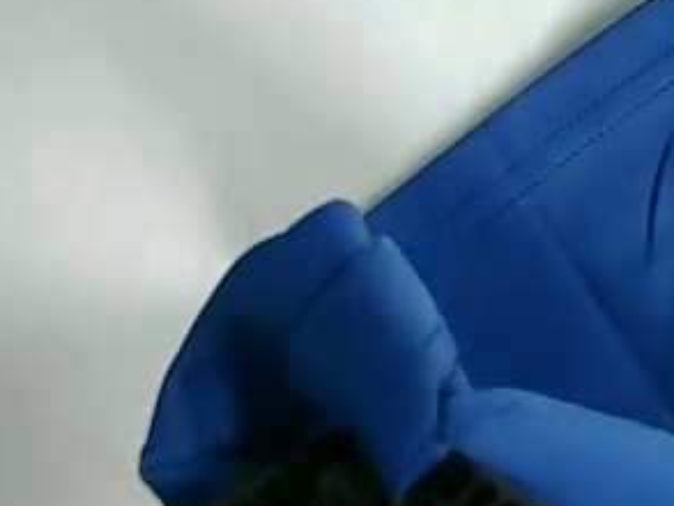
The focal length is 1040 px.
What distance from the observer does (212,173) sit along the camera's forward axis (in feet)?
0.867

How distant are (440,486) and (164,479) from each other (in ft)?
0.143

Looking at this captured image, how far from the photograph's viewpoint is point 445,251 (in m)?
0.245

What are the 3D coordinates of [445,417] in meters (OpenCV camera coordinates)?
(0.014, 0.021, 0.133)

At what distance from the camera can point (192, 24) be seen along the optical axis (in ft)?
0.870

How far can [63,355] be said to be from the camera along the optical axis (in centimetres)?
26.6

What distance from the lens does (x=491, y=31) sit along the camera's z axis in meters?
0.258

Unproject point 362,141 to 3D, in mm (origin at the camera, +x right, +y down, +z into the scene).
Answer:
(6, -28, 261)

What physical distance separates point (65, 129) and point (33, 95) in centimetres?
1.1

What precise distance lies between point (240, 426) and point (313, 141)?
0.127 meters

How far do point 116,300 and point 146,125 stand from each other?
0.144ft

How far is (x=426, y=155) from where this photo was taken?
0.259 metres

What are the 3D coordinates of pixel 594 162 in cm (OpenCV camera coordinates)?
(6.1, -2.2, 24.4)

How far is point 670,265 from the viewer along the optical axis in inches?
9.39

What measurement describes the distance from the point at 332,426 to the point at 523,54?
0.487 feet

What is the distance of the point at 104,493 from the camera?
10.41 inches

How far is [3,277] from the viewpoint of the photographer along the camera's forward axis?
10.56 inches
